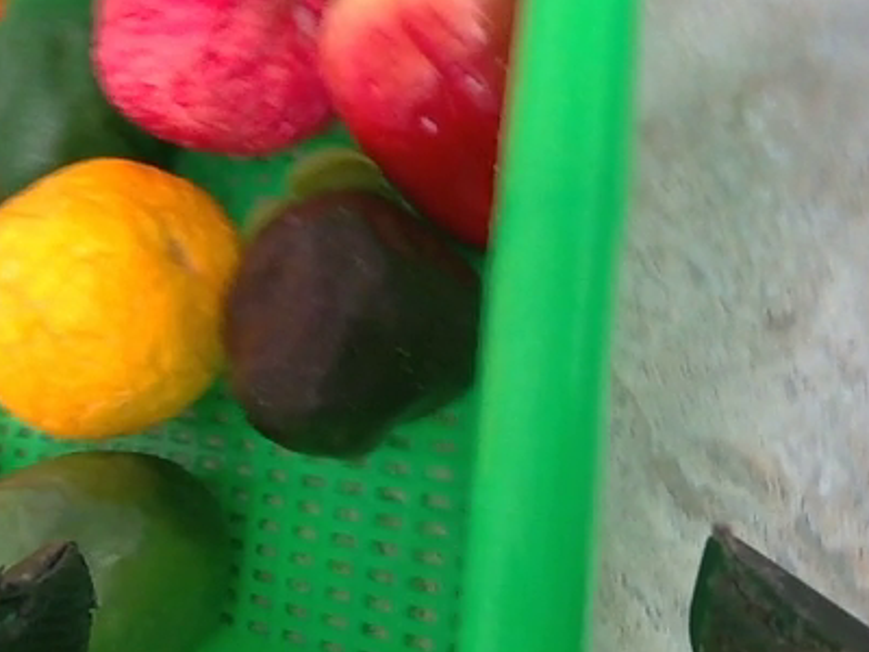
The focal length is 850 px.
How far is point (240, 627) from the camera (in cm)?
22.4
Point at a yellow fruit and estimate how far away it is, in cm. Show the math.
Location: (94, 279)
Opposite edges: (71, 435), (114, 160)
Span in the image = √((114 − 71)² + (435 − 160)²) = 278 px
True span ≈ 6.8 cm
Distance = focal length × true span / span in the image = 850 × 6.8 / 278 = 20.8 cm
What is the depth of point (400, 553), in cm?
20.9
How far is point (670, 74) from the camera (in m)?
0.209
